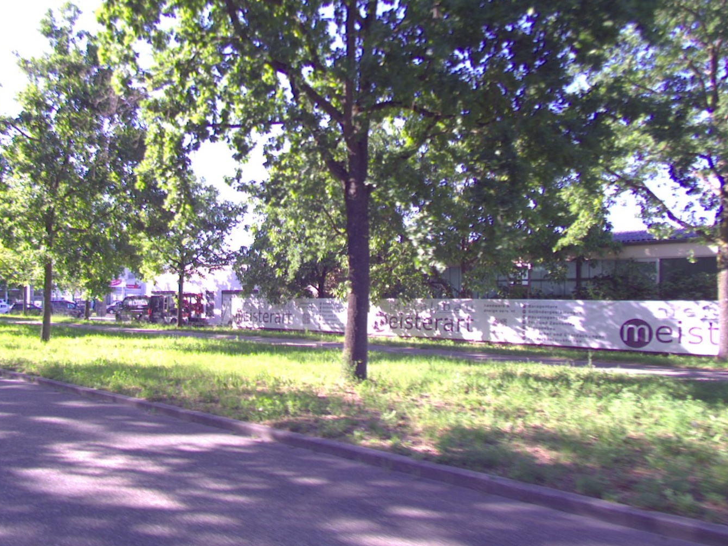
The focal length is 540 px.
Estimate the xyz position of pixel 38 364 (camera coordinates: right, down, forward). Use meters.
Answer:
(-7.16, 1.96, 11.07)

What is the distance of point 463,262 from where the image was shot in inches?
966

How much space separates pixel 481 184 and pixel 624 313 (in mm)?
12828

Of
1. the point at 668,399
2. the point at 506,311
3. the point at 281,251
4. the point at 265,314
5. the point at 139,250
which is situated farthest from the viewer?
the point at 265,314

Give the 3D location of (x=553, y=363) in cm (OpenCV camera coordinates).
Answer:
(421, 199, 1277)

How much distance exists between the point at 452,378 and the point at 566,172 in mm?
3669

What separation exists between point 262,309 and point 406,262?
823 centimetres

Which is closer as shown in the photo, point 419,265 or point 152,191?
point 419,265

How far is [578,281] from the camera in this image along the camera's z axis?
2463 centimetres

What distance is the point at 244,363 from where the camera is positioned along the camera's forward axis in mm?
11844

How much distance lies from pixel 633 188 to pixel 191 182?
13078mm

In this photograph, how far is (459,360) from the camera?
1235 cm

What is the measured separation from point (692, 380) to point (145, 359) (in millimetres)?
11370

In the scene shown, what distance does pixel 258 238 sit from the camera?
29149mm

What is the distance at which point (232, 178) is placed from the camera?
11.4 m

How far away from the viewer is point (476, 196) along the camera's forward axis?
7.96 metres

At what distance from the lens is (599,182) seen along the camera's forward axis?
28.7 ft

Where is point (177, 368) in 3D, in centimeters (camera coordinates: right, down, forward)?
(-381, 190, 1066)

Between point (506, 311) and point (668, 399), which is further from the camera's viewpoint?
point (506, 311)

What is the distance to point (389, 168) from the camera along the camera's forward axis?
371 inches

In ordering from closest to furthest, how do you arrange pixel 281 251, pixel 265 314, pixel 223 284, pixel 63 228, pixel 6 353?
pixel 6 353
pixel 63 228
pixel 281 251
pixel 265 314
pixel 223 284

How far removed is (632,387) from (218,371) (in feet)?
23.9

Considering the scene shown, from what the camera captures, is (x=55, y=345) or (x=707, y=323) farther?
(x=707, y=323)
